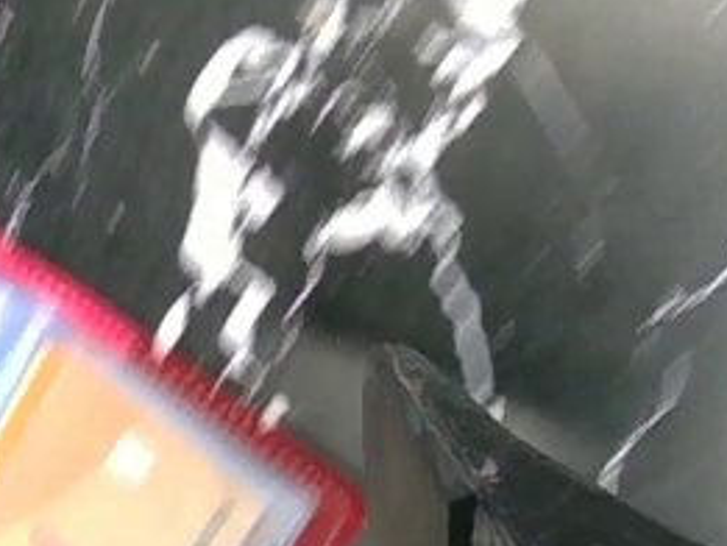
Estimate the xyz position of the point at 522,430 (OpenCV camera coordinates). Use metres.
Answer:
(0.029, 0.030, 0.235)

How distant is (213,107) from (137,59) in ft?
0.060

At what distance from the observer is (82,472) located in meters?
0.245

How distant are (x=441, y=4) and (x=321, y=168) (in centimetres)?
3.8

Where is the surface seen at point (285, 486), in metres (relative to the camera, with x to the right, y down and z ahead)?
(-0.016, 0.042, 0.241)

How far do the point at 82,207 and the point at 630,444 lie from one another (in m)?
0.117

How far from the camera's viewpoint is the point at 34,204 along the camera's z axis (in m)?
0.248

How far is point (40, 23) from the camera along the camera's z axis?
241 millimetres

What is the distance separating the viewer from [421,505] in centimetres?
10.4

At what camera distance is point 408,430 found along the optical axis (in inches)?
4.44

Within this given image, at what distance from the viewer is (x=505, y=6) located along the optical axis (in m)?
0.223

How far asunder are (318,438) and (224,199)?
5.1 cm

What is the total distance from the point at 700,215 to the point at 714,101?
20mm

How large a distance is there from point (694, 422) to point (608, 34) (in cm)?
7.2

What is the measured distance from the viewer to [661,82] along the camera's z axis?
22.0 cm

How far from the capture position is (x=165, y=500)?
0.242m

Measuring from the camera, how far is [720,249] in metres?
0.223

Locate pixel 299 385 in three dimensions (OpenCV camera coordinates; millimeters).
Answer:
(-13, 22, 243)
